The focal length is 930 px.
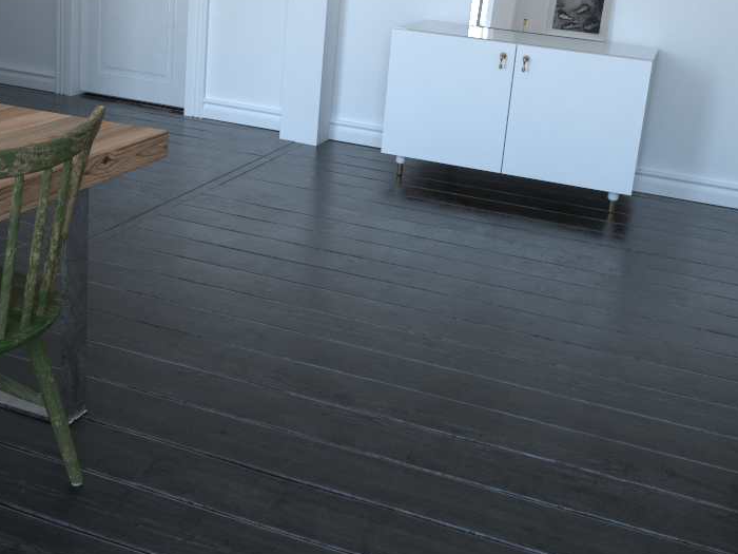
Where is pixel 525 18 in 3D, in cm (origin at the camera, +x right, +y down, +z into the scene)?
(79, -130, 456)

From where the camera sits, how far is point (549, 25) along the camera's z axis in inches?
179

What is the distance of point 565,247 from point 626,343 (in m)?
0.88

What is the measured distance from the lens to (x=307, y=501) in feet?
6.92

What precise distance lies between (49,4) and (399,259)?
331cm

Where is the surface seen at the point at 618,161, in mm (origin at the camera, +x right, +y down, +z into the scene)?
(1122, -515, 4144)

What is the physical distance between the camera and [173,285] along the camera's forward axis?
3115 millimetres

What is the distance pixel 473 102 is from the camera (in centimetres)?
428

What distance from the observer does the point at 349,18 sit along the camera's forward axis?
16.2 ft

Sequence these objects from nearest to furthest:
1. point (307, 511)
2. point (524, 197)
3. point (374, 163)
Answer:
point (307, 511), point (524, 197), point (374, 163)

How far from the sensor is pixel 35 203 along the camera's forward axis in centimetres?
174

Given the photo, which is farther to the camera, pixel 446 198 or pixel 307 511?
pixel 446 198

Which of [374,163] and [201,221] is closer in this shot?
[201,221]

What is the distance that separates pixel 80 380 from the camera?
2.30 meters

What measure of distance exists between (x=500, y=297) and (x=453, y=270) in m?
0.26

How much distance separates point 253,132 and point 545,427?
3170 millimetres

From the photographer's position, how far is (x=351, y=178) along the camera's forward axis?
4.48 meters

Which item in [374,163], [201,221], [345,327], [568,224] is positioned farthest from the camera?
[374,163]

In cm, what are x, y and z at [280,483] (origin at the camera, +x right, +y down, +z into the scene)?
(-20, 46, 216)

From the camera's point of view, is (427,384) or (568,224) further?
(568,224)

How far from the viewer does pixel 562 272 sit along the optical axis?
11.6 feet

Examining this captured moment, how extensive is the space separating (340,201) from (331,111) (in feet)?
3.80

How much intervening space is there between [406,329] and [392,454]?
704 mm
